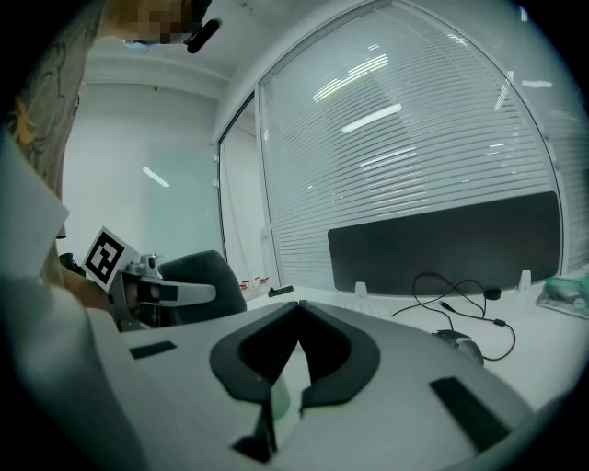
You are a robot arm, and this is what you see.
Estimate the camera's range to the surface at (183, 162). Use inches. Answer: Close to 47.9 in.
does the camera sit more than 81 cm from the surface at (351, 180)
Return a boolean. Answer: False
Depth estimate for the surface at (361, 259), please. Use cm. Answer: 43.0 cm, roughly.
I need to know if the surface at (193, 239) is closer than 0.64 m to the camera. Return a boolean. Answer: False
